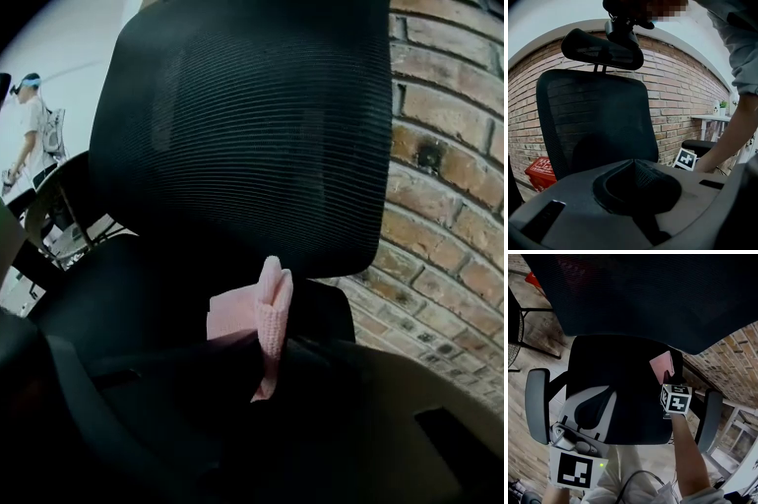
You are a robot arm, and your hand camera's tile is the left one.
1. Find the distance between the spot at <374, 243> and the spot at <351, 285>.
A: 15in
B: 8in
B
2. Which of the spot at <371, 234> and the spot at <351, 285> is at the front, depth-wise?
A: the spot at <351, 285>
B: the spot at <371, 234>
B
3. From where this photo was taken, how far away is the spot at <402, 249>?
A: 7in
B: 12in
A
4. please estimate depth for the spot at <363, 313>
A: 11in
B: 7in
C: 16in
A
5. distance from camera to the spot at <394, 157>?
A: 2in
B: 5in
B
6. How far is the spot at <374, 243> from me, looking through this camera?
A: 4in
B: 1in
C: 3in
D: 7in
A
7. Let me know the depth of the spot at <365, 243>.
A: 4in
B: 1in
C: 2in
A
